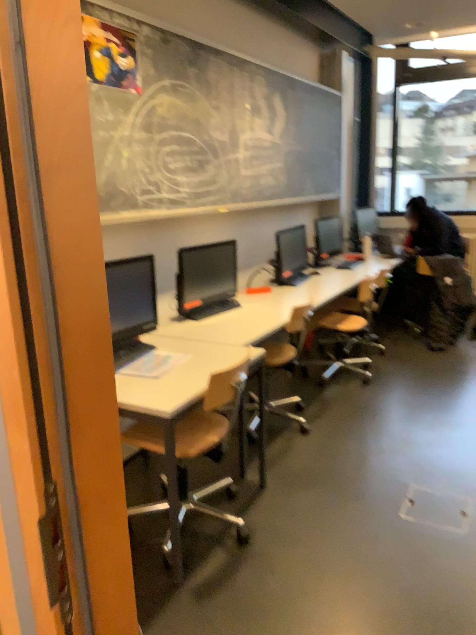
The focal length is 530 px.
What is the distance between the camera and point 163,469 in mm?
2084

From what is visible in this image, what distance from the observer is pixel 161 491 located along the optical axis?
2.12m

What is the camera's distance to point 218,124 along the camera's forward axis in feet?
11.8

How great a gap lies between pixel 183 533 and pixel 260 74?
3296mm

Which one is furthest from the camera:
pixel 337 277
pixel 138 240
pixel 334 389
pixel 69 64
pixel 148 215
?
pixel 337 277

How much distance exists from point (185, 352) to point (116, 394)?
0.52 m

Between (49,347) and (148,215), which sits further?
(148,215)

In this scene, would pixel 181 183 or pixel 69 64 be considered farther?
pixel 181 183

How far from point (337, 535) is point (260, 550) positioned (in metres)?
0.35

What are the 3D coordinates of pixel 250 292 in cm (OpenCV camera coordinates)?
(9, -12, 372)

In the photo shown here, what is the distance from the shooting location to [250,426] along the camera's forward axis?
2695 mm

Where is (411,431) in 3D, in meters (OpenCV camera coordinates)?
(1.05, 0.73, 3.19)

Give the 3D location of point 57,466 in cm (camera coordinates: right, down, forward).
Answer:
(-23, 20, 69)

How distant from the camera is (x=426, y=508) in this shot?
8.08 feet

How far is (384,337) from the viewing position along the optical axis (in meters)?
4.94

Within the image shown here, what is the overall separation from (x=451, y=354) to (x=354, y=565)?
9.29 feet

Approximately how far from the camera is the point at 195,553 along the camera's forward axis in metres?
2.19

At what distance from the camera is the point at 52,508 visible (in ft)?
2.37

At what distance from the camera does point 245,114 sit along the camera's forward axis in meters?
3.91

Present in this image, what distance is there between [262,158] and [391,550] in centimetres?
302

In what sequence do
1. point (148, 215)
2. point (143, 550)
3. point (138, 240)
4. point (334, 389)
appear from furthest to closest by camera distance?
point (334, 389), point (138, 240), point (148, 215), point (143, 550)

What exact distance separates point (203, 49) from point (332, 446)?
2.56 metres

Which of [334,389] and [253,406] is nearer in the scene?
[253,406]
